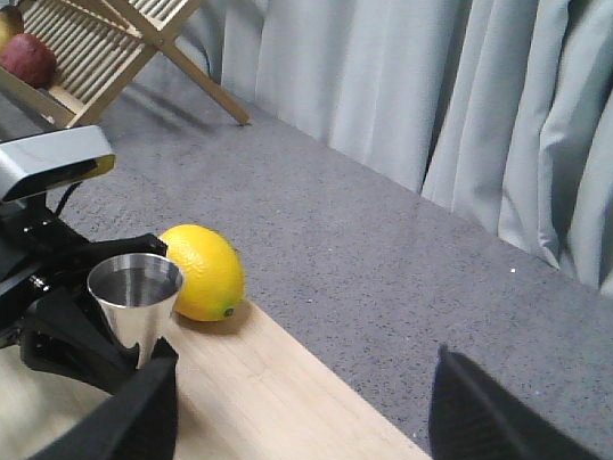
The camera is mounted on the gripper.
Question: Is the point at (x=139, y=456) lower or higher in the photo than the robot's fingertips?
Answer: lower

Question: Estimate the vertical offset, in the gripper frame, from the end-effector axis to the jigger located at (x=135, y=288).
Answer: down 5.7 cm

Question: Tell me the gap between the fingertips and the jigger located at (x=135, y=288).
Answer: about 20.5 cm

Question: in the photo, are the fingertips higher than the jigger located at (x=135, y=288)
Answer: no

